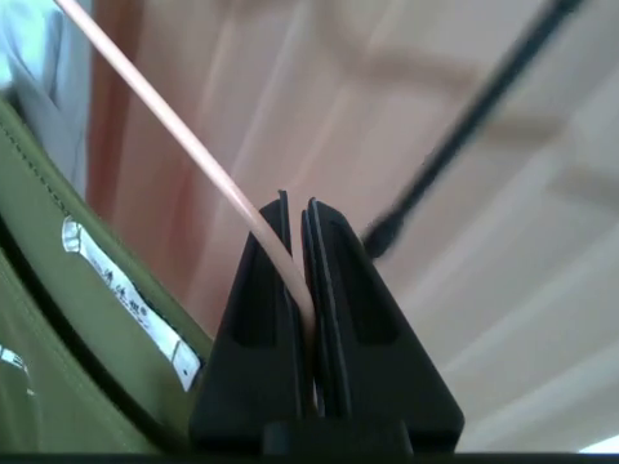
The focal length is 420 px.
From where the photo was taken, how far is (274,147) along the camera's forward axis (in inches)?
26.37

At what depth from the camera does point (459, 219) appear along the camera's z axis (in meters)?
0.754

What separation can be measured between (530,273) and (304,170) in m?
0.496

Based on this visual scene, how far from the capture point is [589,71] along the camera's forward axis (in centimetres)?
57.6

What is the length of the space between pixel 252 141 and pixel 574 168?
0.500m

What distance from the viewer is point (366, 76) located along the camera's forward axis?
581 mm

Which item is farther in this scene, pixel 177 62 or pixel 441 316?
pixel 441 316

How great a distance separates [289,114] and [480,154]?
297 millimetres

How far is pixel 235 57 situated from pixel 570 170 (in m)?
0.536

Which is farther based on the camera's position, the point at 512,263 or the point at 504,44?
the point at 512,263

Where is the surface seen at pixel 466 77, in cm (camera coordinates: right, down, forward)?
(20.6, -20.5, 57.6)

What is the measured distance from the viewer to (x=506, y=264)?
83.3 cm

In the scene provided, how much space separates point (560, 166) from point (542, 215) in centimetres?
10.0

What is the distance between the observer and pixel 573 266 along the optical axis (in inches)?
32.64

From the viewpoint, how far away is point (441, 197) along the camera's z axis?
2.358 feet

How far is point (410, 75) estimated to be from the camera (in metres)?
0.575

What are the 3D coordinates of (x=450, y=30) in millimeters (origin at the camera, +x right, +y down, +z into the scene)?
(174, -250, 535)

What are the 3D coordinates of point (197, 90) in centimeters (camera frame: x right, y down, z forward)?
(-16.8, -21.2, 61.4)

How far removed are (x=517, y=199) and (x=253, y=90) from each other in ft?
1.526

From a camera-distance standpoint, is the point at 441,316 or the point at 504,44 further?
the point at 441,316

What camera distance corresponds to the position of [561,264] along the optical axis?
32.61 inches
